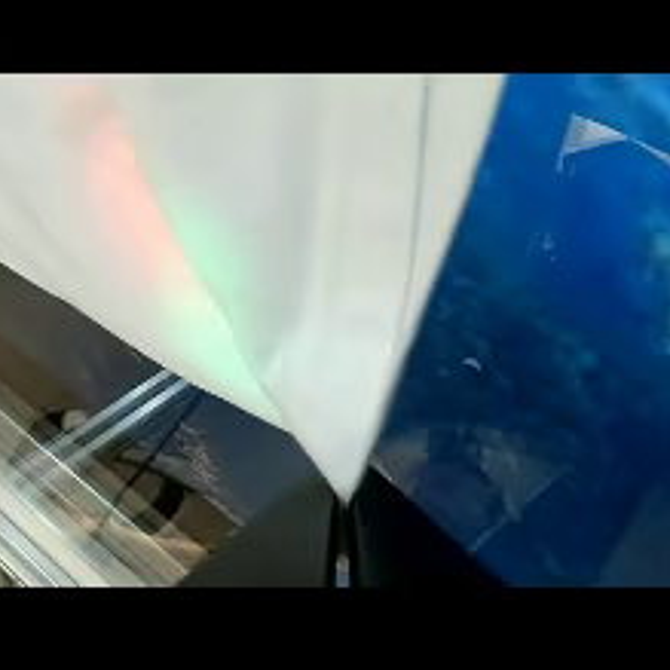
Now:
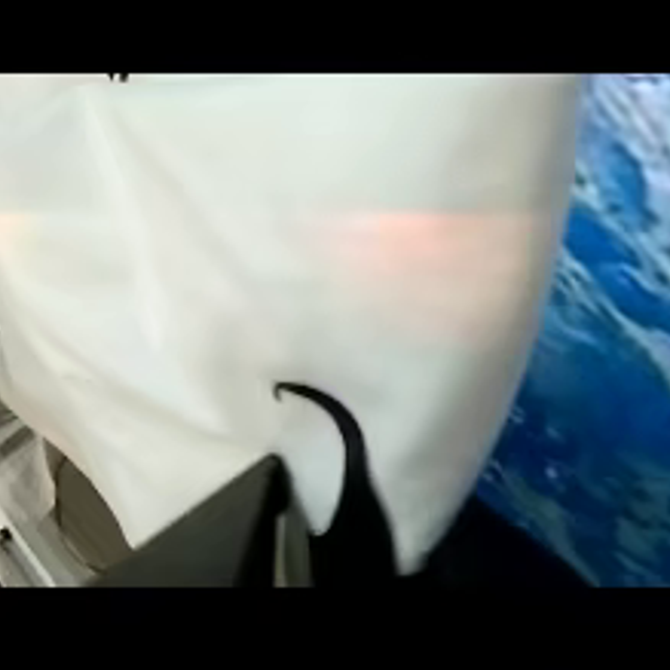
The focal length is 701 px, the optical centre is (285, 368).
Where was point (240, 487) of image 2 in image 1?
on the gripper
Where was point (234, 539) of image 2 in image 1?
on the gripper
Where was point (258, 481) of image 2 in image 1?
on the gripper
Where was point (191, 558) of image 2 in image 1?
on the gripper
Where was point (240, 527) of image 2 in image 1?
on the gripper
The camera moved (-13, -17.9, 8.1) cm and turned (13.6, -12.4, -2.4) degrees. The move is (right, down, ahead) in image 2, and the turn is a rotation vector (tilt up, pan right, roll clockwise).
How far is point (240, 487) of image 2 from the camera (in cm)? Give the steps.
In image 1: it moves with the camera, so can't triangulate
Depth ≈ 14.2 cm
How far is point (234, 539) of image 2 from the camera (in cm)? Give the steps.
In image 1: it moves with the camera, so can't triangulate
Depth ≈ 11.9 cm
